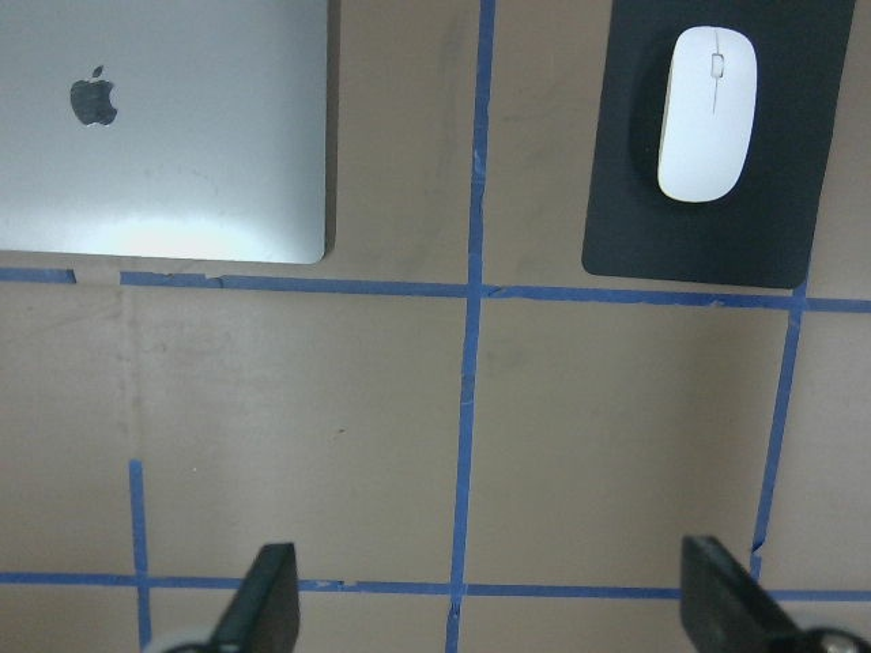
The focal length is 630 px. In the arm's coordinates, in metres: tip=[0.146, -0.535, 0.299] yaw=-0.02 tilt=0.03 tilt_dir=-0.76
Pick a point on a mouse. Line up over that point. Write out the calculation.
Mouse: pixel (709, 112)
Spot straight below the gripper: (445, 350)
Gap right in the image ≈ 0.175 m
Gap up in the image ≈ 0.159 m
Image right, in the arm's axes = (cos(yaw), sin(yaw)) = (cos(-0.02), sin(-0.02)) = (1.000, -0.020)
Image up, in the arm's axes = (-sin(yaw), cos(yaw)) = (0.020, 1.000)
Move = gap right × image right + gap up × image up = 0.175 × (1.000, -0.020) + 0.159 × (0.020, 1.000) = (0.178, 0.155) m
New position = tip + move = (0.146, -0.535) + (0.178, 0.155) = (0.324, -0.380) m
Length of the move = √(0.178² + 0.155²) = 0.236 m
Lined up already (within 0.02 m)? 0.236 ≥ 0.02, so no
